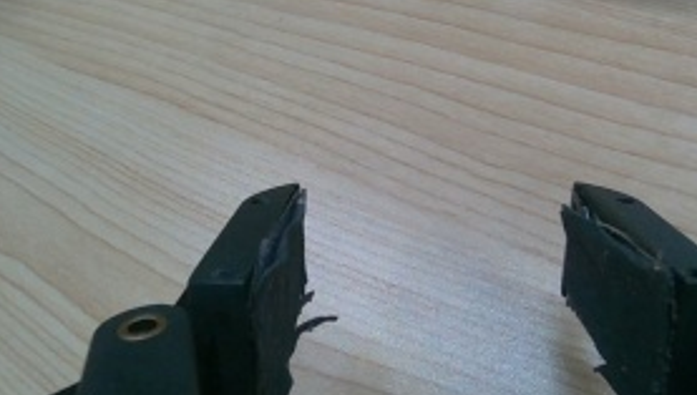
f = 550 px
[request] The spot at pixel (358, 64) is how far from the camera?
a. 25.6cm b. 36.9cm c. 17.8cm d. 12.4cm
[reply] c
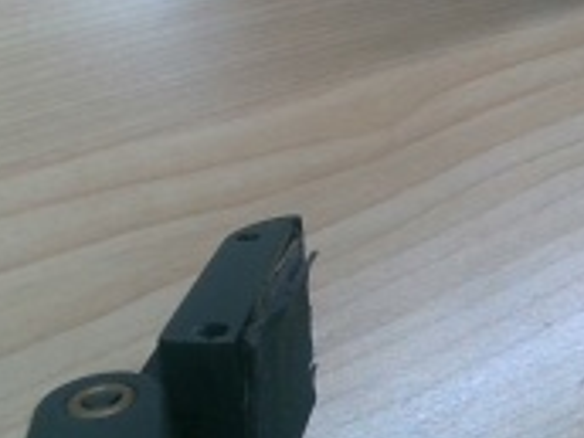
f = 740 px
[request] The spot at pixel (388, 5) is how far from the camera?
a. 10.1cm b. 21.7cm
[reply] b
